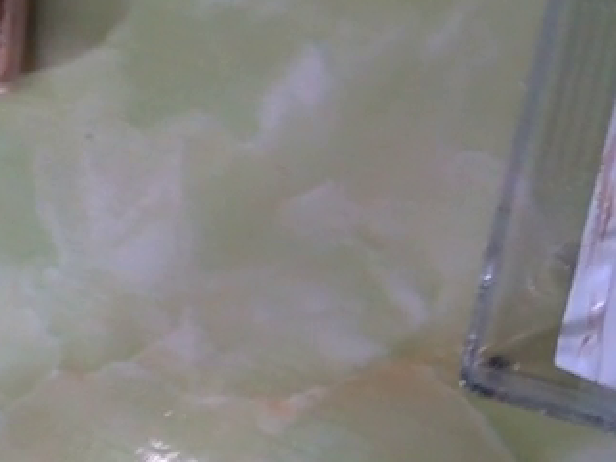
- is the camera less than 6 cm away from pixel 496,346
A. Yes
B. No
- B.
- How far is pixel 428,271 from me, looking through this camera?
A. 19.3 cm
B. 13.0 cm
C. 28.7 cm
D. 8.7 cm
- B.
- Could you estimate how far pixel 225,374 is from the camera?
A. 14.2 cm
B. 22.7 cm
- A.
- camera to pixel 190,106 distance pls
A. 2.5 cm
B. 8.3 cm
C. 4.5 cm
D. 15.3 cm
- D.
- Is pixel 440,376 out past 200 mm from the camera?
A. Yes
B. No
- B.
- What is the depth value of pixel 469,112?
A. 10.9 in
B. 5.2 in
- B.
